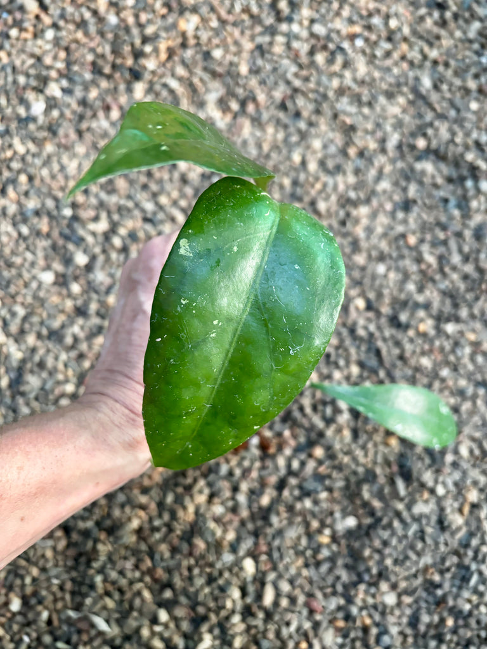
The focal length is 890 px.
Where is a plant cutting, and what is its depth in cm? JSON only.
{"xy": [240, 304], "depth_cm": 44.9}
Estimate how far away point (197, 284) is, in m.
0.441
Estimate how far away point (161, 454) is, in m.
0.468
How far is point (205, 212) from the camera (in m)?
0.446
